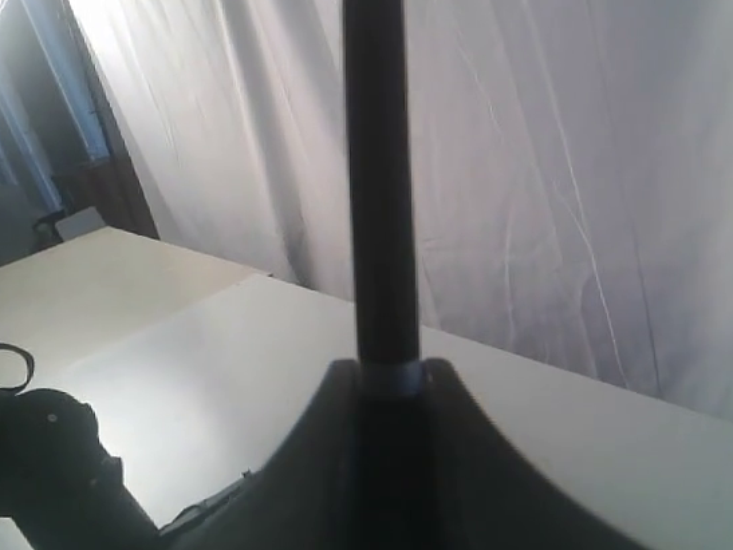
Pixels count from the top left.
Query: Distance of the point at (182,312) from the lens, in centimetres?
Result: 126.6 centimetres
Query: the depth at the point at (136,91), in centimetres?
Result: 202.0 centimetres
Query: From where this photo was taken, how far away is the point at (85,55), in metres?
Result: 2.376 metres
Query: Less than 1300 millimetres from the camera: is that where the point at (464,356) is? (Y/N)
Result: Y
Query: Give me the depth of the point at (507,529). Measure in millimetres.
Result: 68 millimetres
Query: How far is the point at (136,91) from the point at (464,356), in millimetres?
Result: 1635 millimetres
